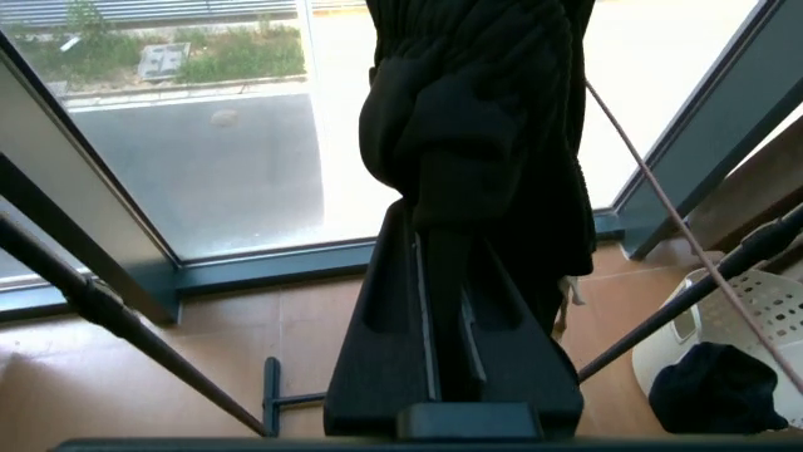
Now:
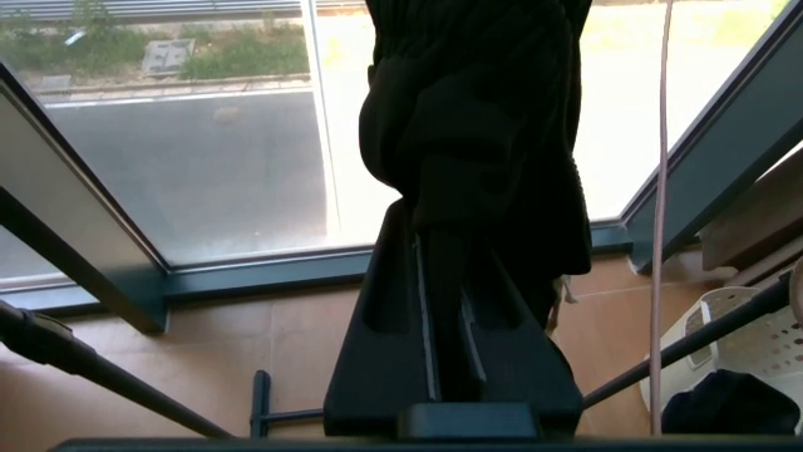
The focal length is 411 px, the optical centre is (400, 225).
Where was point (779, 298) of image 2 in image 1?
[743, 262]
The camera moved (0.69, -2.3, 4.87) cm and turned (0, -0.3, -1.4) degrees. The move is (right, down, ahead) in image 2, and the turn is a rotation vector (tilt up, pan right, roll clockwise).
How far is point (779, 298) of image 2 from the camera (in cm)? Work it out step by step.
Same point in image 1: (743, 262)
Lens distortion: small
With the camera's turn undone = (743, 262) rotated by (0, 0.3, 1.4) degrees = (746, 271)
Disparity in x = 746 - 779 = -33 px
Pixels from centre = 746 - 400 = 346 px
Depth = (focal length · move right - pixels from centre · move ahead) / disparity = (411 · 0.69 - 346 · 4.87) / (-33) = (283.59 - 1685.02) / (-33) = -1401.43 / (-33) = 42.5 cm
